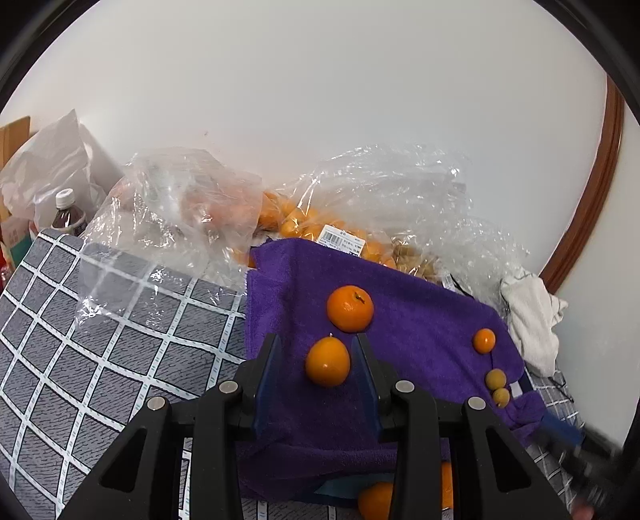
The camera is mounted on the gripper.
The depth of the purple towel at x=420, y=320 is 277 millimeters.
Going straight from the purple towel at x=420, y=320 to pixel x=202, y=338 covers 239 millimeters.
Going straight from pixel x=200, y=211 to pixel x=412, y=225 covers 301 millimeters.
